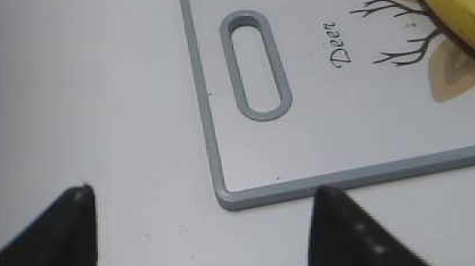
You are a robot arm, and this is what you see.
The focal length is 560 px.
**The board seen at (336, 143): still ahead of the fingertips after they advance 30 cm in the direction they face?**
No.

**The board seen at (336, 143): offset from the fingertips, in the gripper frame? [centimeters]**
Right: 9 cm / down: 10 cm / forward: 22 cm.

